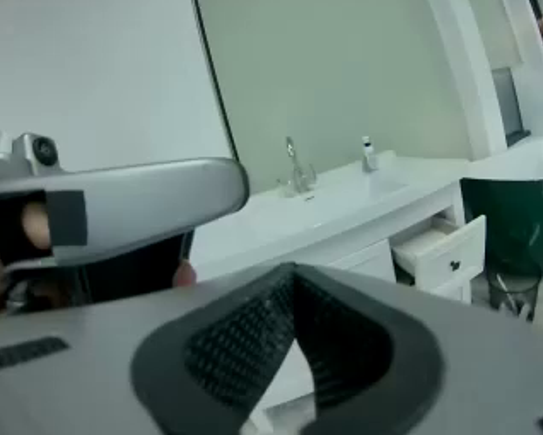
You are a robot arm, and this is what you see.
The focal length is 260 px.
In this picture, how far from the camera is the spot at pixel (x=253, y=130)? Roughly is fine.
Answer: About 1189 millimetres
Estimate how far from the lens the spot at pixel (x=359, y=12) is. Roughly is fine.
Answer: About 1078 millimetres
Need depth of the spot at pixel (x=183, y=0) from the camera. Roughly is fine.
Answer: About 846 millimetres
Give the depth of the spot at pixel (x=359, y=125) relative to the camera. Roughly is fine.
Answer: About 1251 millimetres
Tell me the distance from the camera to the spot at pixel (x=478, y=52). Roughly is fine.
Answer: About 1072 millimetres
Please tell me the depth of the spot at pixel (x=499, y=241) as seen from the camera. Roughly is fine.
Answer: About 910 millimetres
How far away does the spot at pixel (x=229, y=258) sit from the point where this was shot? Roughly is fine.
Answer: About 664 millimetres
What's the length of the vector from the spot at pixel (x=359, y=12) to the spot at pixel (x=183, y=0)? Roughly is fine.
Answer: About 960 millimetres
